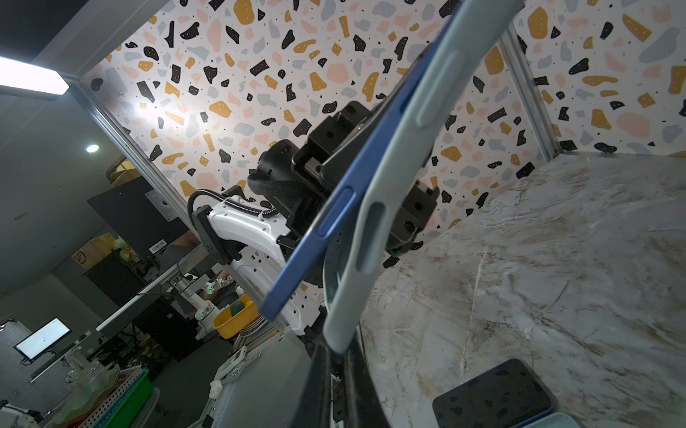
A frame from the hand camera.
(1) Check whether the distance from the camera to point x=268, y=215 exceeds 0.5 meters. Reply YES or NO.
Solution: NO.
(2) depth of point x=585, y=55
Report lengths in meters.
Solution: 0.526 meters.
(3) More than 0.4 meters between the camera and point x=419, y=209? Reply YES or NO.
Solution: NO.
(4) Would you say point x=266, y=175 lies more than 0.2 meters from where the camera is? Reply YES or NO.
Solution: YES.
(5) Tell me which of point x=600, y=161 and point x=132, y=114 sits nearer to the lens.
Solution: Point x=600, y=161 is closer.
